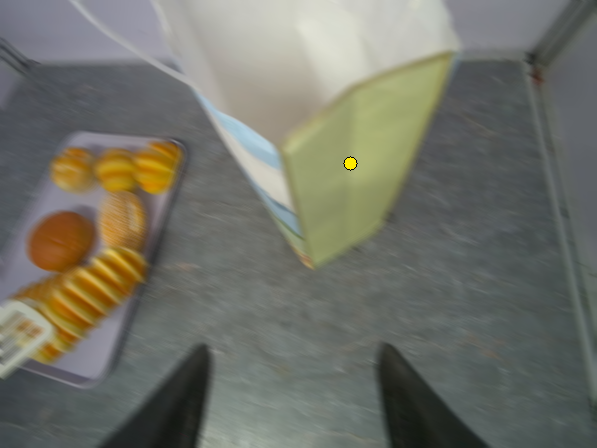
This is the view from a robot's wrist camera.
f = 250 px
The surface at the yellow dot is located 12 centimeters from the end effector's fingertips.
